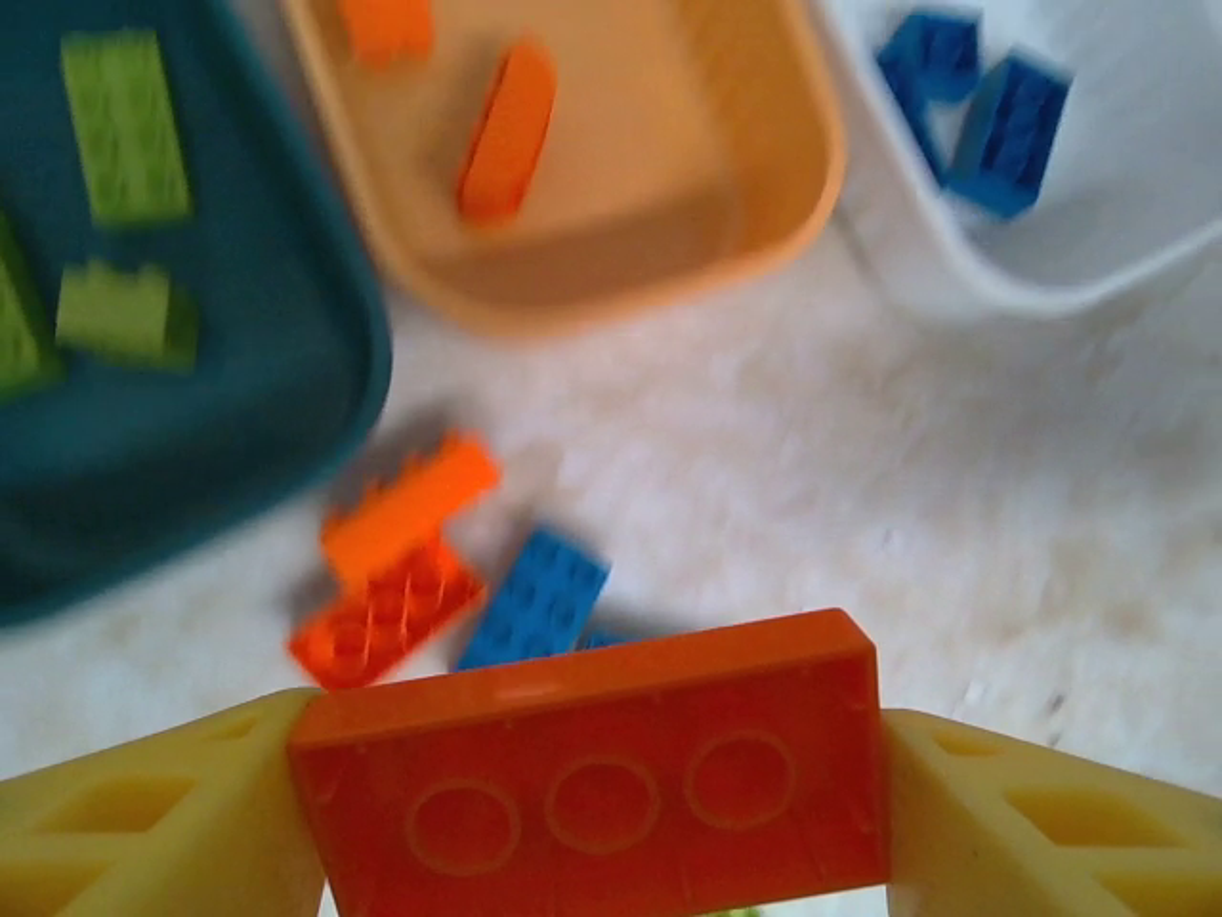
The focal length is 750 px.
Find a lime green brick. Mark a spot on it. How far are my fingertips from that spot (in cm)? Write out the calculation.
Where the fingertips would meet: pixel (604, 739), depth ≈ 9.4 cm
Lime green brick: pixel (117, 85), depth ≈ 26.2 cm
Ahead = object depth - fingertip depth = 26.2 - 9.4 = 16.8 cm
Right of the fingertips ≈ -17.1 cm
Down from the fingertips ≈ -16.8 cm
Total distance = √(ahead² + right² + down²) = √(16.8² + (-17.1)² + (-16.8)²) = 29.3 cm
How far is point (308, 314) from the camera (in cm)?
27.5
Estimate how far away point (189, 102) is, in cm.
27.4
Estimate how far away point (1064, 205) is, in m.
0.344
